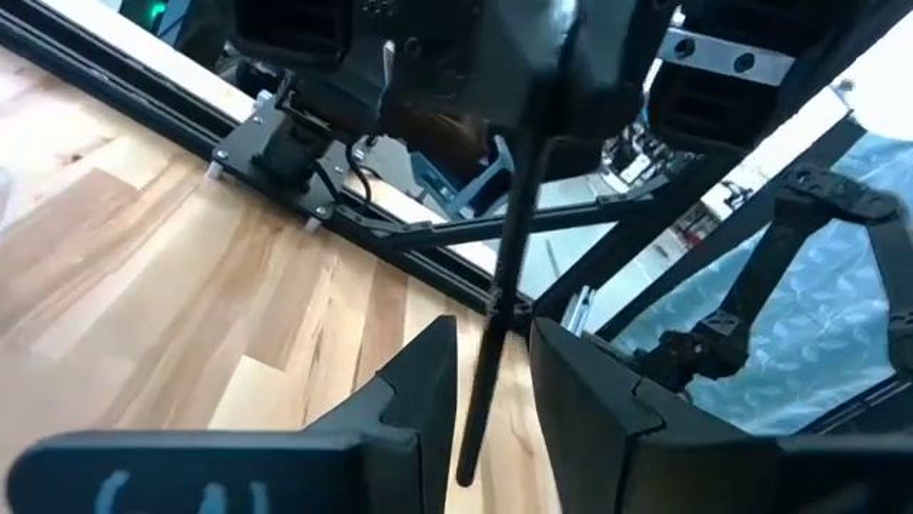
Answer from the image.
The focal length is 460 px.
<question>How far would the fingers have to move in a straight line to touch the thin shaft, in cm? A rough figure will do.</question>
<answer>4 cm.</answer>
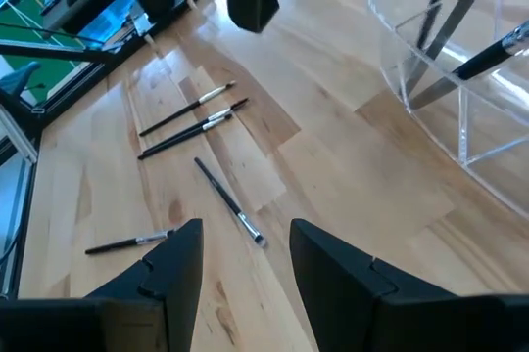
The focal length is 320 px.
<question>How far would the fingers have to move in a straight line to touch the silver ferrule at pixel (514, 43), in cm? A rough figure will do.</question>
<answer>19 cm.</answer>
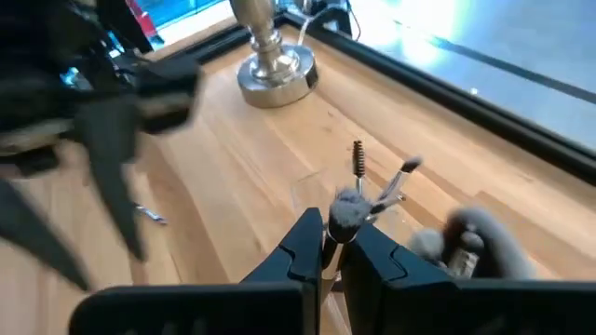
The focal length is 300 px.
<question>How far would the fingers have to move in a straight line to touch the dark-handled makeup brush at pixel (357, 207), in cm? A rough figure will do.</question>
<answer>4 cm.</answer>
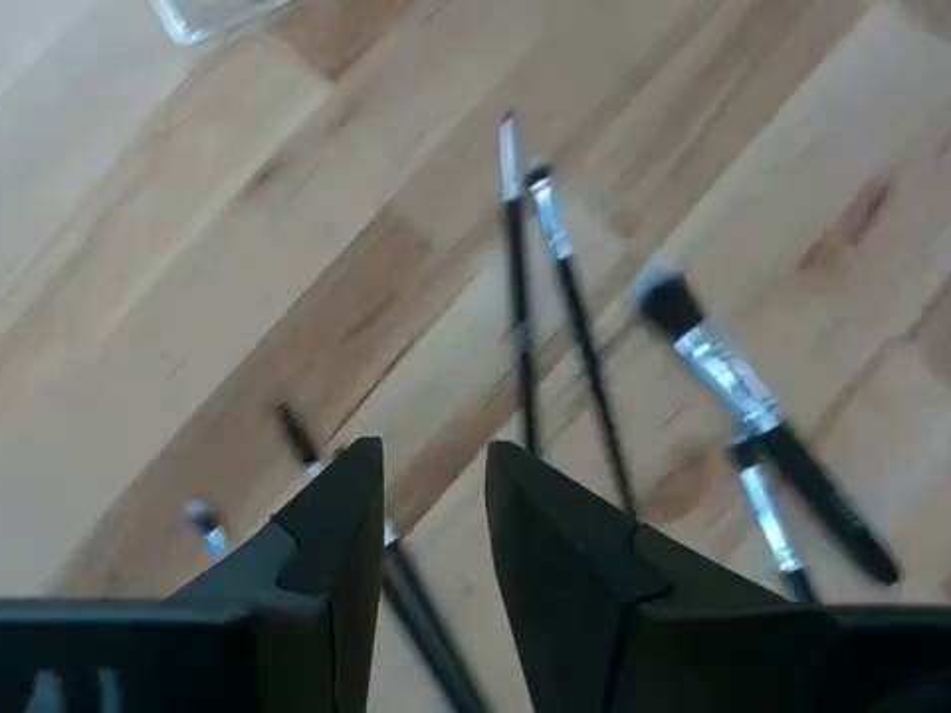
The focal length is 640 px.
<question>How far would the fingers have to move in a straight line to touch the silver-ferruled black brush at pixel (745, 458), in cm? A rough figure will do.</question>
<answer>18 cm.</answer>
